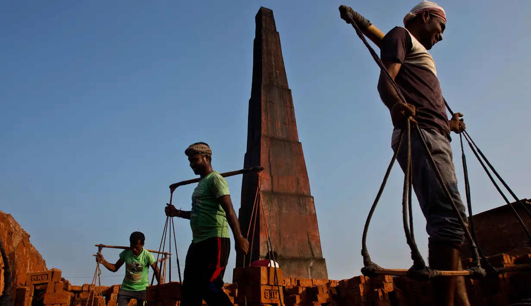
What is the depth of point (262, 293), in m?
3.770
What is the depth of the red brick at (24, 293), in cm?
619.5
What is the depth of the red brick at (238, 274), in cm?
402.3
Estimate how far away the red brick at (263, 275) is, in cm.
385.9
